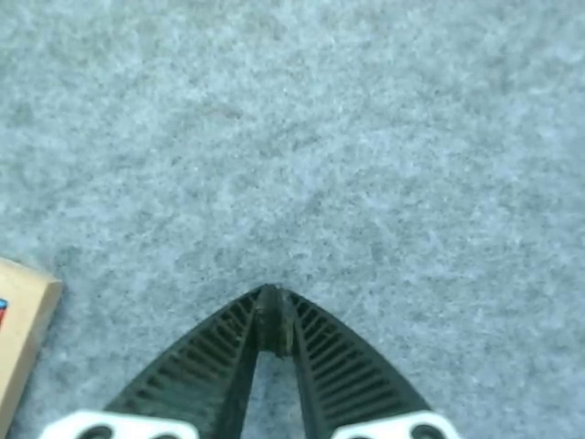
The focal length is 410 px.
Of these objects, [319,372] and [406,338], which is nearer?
[319,372]

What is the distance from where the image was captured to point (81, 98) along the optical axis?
139 millimetres

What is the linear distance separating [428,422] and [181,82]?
12.2 cm

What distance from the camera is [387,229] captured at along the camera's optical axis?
12.9 centimetres

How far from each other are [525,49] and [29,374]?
0.19 metres

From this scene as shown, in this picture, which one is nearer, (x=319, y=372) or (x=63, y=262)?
(x=319, y=372)

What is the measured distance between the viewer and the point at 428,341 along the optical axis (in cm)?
12.5

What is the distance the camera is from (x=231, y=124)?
5.35 inches

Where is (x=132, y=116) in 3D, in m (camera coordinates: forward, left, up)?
(0.138, 0.057, 0.034)

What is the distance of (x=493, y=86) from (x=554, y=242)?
5.3 cm

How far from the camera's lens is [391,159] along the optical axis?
0.434 feet

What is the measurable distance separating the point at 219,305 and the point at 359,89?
8.3 cm

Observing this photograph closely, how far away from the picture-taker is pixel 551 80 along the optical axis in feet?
0.44

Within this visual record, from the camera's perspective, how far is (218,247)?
0.425ft

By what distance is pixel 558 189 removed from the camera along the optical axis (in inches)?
5.07

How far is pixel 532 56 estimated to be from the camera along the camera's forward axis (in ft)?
0.44

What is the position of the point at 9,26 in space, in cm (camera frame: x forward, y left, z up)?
(14.3, 10.4, 6.8)

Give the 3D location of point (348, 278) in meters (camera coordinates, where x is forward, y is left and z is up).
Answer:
(0.127, -0.014, -0.018)

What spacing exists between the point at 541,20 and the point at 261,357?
0.14 metres

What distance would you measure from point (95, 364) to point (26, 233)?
4.8 centimetres
